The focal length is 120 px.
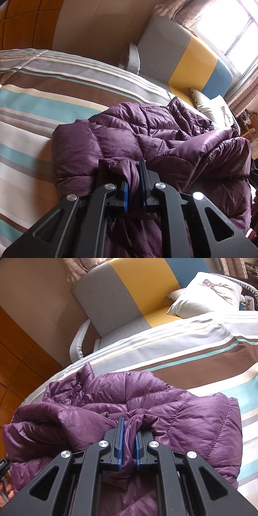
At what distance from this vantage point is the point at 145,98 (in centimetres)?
28.7

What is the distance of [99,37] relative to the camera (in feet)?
3.087

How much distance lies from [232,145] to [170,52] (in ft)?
3.077

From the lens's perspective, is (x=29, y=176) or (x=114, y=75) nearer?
(x=29, y=176)

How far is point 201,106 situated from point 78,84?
0.809 m

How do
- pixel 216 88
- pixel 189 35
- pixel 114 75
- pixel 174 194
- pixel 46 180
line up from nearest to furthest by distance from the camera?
pixel 174 194
pixel 46 180
pixel 114 75
pixel 189 35
pixel 216 88

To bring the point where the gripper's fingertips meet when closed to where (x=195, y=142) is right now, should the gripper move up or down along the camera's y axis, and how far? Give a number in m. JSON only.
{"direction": "up", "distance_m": 0.023}

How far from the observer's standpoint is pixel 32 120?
5.66 inches

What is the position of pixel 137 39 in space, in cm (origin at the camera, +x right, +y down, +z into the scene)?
(6.3, -72.2, 79.3)

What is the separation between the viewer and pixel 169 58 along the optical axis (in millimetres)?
827

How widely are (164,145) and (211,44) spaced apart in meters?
1.559

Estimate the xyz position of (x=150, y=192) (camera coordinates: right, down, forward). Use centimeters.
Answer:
(1.5, 4.5, 7.7)

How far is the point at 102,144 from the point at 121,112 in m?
0.070

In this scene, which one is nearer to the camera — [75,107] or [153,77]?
[75,107]

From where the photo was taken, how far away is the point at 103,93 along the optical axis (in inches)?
9.37

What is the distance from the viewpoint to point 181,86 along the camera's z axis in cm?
98.8

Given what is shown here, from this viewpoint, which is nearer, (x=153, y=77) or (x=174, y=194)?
(x=174, y=194)

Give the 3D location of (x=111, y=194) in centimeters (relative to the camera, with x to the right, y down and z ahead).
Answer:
(-1.2, 4.5, 7.5)

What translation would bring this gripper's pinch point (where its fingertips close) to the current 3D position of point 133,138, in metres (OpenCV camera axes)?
(0.005, -0.027, 0.030)

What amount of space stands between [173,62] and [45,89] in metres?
0.966

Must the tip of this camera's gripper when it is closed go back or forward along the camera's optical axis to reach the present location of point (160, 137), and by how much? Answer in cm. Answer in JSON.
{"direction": "forward", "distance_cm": 5.4}

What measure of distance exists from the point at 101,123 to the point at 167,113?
127mm

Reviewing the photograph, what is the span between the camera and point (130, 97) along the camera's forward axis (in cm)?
26.5

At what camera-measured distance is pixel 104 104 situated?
0.219 meters

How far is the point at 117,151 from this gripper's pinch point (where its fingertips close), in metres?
0.021

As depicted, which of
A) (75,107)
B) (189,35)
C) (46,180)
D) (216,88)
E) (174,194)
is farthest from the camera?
(216,88)

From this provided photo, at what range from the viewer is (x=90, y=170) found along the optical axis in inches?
4.18
